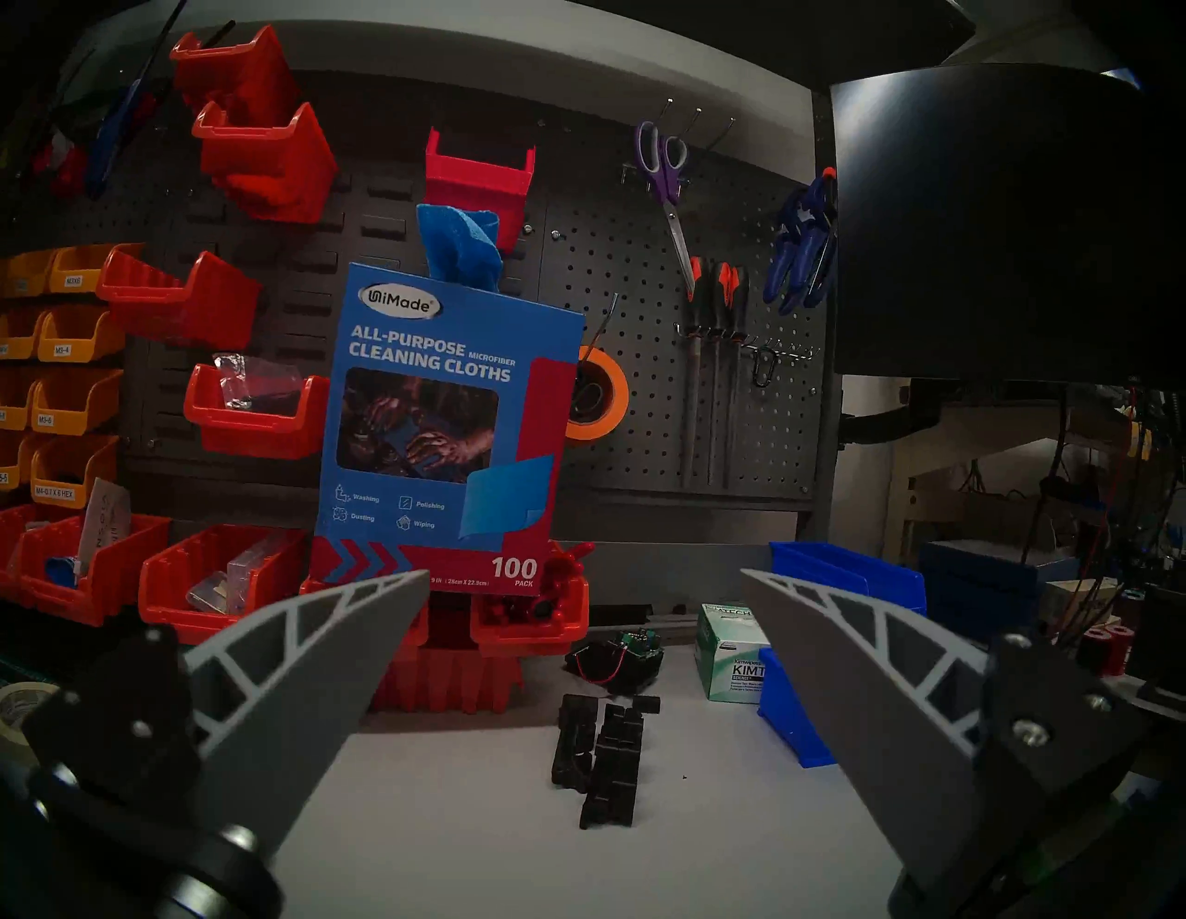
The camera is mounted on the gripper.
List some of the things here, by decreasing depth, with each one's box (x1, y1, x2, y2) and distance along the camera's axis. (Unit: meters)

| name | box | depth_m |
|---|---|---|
| orange spool | [566, 348, 629, 447] | 0.542 |
| blue pliers | [763, 167, 837, 315] | 0.539 |
| blue plastic bin | [770, 542, 926, 615] | 0.527 |
| purple scissors | [634, 120, 695, 297] | 0.500 |
| green white tissue box | [695, 604, 769, 705] | 0.490 |
| black plastic part | [631, 695, 661, 714] | 0.465 |
| blue plastic bin | [758, 648, 836, 768] | 0.424 |
| red plastic bin | [424, 128, 536, 253] | 0.401 |
| red plastic bin | [470, 541, 594, 657] | 0.381 |
| red plastic bin | [96, 247, 262, 351] | 0.371 |
| red plastic bin | [192, 102, 338, 224] | 0.361 |
| black plastic part | [552, 694, 598, 793] | 0.348 |
| red plastic bin | [170, 25, 299, 127] | 0.345 |
| red plastic bin | [184, 364, 329, 460] | 0.335 |
| red plastic bin | [139, 524, 308, 645] | 0.326 |

